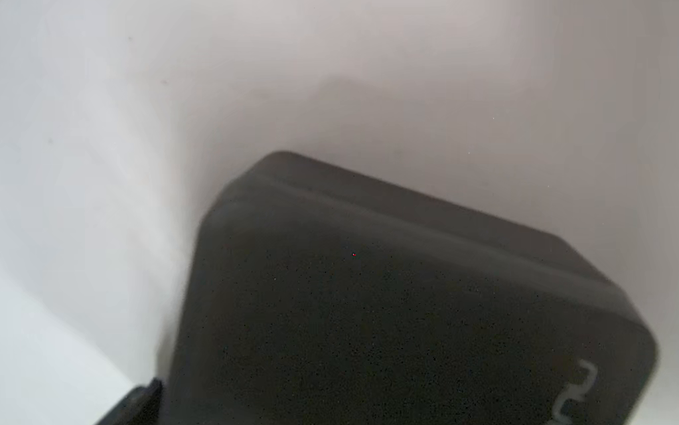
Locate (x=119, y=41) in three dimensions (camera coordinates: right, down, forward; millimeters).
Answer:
(-39, -28, 77)

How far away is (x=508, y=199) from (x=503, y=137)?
0.036ft

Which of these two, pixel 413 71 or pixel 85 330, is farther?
pixel 85 330

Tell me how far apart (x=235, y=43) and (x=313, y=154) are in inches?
0.90

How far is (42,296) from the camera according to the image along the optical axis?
0.320 ft

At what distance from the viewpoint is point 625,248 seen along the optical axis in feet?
0.27

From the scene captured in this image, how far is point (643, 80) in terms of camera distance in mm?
72

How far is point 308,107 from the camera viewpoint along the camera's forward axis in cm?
7.9

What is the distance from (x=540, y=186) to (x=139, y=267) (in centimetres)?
7.9

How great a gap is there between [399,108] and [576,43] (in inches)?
1.23

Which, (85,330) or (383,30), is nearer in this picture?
(383,30)

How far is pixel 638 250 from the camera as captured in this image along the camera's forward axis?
8.3cm

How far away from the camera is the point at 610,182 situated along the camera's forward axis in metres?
0.08

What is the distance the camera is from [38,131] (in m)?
0.09

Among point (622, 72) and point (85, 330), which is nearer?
point (622, 72)

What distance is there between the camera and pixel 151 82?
7.9 cm

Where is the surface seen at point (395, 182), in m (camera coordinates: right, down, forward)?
(0.010, -0.006, 0.082)

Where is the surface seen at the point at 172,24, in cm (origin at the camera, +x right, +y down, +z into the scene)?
(-2.9, -3.1, 7.5)

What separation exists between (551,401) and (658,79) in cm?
5.2

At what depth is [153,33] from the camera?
76mm
